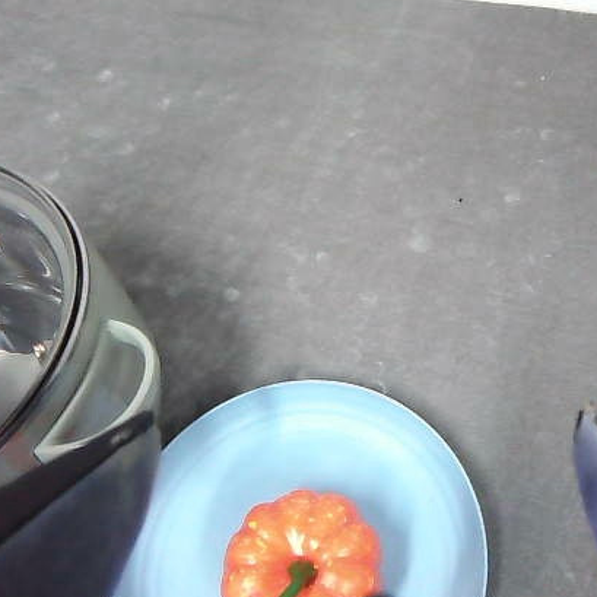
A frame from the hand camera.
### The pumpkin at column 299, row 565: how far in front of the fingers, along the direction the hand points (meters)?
0.129 m more.

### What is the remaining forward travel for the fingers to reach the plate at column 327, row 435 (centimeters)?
23.2 cm from the fingertips.

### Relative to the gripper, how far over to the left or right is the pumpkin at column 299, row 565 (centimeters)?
Maybe 3.2 cm to the left.

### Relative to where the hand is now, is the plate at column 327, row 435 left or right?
The answer is left.

